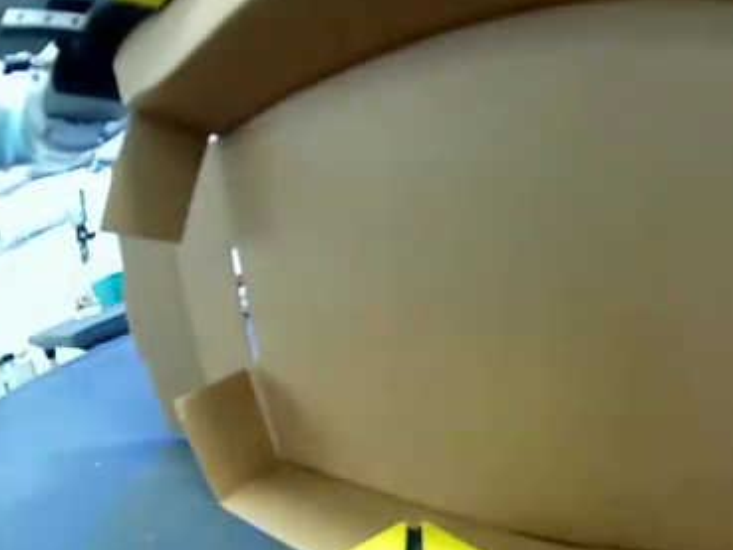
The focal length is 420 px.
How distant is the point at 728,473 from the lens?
0.193ft

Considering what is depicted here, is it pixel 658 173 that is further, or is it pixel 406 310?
pixel 406 310

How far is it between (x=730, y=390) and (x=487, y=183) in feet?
0.228

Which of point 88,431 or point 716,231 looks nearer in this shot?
point 716,231

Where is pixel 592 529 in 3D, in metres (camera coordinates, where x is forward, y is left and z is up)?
(0.082, -0.059, -0.064)

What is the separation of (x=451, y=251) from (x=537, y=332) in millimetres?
28

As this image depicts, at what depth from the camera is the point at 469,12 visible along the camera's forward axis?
0.081 meters

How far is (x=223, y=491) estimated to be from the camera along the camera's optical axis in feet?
0.472

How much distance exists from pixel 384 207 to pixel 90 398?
0.367 m

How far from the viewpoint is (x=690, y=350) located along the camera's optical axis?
6.5 centimetres

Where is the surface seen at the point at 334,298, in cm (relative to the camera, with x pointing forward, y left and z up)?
(12.6, 1.0, -0.7)

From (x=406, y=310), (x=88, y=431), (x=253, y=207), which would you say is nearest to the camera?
(x=406, y=310)

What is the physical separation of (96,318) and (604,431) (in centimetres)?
147.4

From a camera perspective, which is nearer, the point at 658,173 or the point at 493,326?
the point at 658,173

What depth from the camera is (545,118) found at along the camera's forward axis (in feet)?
0.255

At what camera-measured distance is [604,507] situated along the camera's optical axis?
79 mm

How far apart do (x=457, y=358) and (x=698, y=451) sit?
0.212 feet

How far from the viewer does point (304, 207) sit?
0.416 ft

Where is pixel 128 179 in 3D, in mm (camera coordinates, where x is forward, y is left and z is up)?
(130, 85, 38)

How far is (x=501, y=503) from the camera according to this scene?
101mm

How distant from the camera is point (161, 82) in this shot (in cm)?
10.5

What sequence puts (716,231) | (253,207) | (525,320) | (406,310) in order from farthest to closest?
(253,207) → (406,310) → (525,320) → (716,231)

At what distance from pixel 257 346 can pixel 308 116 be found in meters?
0.088
